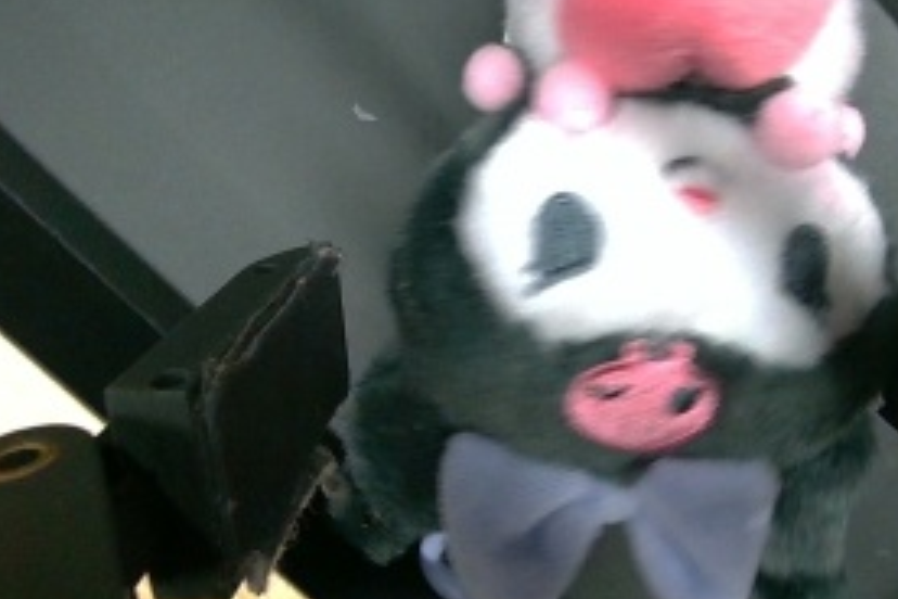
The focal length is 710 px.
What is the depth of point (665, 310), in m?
0.076
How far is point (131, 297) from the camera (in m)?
0.132
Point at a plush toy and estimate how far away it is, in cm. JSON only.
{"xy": [619, 389], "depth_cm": 7.8}
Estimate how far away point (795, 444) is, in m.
0.082
